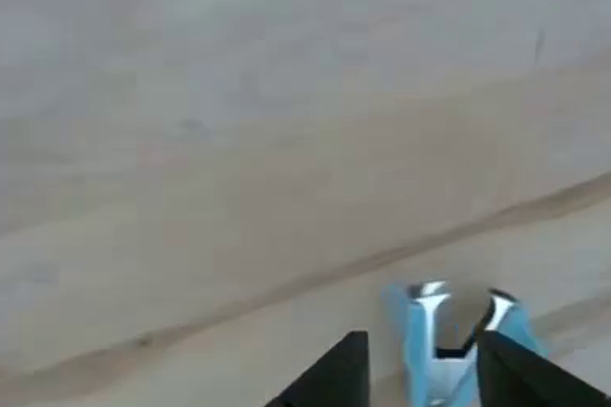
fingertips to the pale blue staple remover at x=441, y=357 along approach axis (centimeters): 6.9
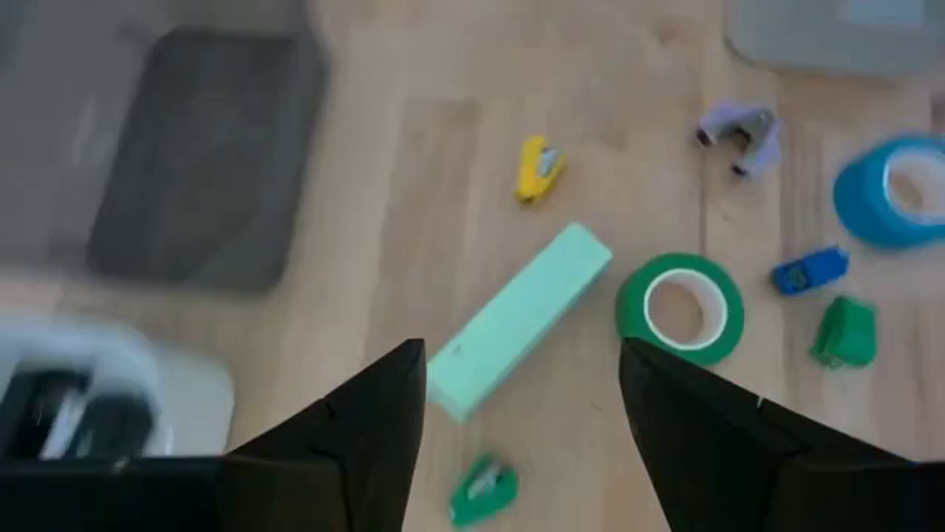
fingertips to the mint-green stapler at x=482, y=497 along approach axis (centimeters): 8.9
